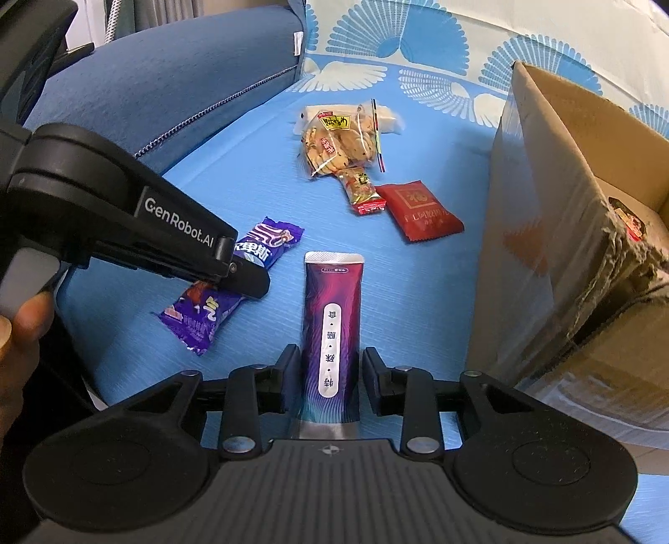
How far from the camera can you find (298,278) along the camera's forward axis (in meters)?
0.207

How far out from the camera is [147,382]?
0.155 meters

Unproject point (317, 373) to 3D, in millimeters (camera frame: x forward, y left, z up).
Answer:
(130, 7, -40)

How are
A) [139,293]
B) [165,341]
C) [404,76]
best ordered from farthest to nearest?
[404,76] > [139,293] > [165,341]

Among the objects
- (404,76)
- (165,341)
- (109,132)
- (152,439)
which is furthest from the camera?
(404,76)

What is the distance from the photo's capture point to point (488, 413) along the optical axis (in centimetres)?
6.4

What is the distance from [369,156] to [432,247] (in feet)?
0.358

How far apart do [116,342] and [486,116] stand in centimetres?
56.4

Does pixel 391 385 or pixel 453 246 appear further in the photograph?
pixel 453 246

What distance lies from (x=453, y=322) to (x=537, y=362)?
0.342 feet

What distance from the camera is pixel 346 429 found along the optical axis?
11.9 cm

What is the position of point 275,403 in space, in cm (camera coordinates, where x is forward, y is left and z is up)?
(9.2, 1.8, -3.9)

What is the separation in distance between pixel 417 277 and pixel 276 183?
157 millimetres

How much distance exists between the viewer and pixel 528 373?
8.8 centimetres

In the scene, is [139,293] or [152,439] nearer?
[152,439]

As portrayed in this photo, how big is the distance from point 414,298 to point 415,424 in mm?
141

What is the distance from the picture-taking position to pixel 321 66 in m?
0.527

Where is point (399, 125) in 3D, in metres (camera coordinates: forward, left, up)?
(0.348, -0.083, 0.192)

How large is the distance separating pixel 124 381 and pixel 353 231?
0.638ft

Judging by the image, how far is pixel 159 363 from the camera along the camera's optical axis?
0.164 metres

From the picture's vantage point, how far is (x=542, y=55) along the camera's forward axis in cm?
36.4

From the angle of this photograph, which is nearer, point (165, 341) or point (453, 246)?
point (165, 341)

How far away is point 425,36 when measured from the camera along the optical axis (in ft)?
1.421
